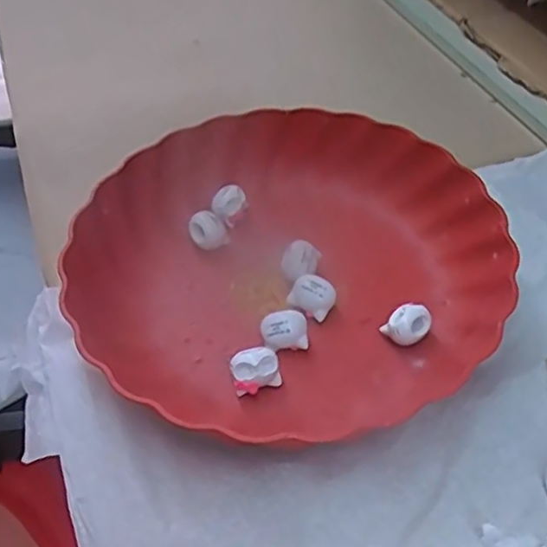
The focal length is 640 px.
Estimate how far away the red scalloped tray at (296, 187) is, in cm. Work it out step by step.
Endpoints: (60, 270), (518, 270)
Real size ≈ 27.2 cm
Size in the image = 518 − 60 = 458 px
Distance = focal length × real size / size in the image = 640 × 27.2 / 458 = 38.0 cm
